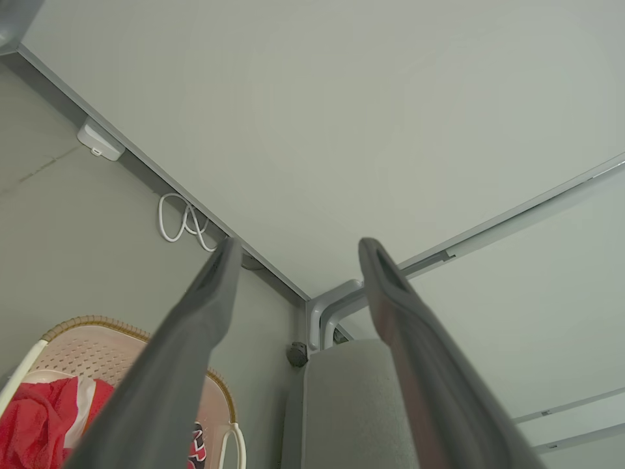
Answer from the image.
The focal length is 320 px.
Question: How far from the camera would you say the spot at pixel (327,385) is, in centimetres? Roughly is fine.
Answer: Approx. 67 centimetres.

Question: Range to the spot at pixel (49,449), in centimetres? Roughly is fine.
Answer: Approx. 30 centimetres.

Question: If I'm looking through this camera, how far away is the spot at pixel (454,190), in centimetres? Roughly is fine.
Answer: Approx. 75 centimetres.

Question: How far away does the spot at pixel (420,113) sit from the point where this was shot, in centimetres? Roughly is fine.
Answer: Approx. 64 centimetres.

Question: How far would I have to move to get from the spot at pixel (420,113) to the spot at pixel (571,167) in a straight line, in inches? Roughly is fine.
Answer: Approx. 15 inches.

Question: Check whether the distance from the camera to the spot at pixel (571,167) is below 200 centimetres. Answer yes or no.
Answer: Yes.

